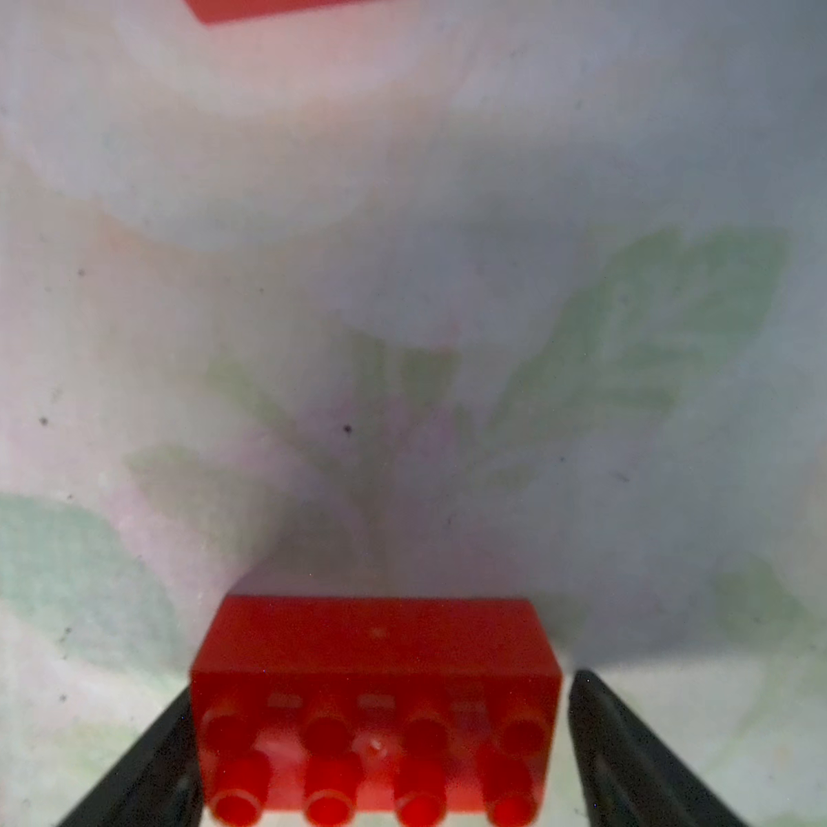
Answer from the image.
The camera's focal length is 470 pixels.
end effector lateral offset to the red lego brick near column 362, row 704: left: 0.3 cm
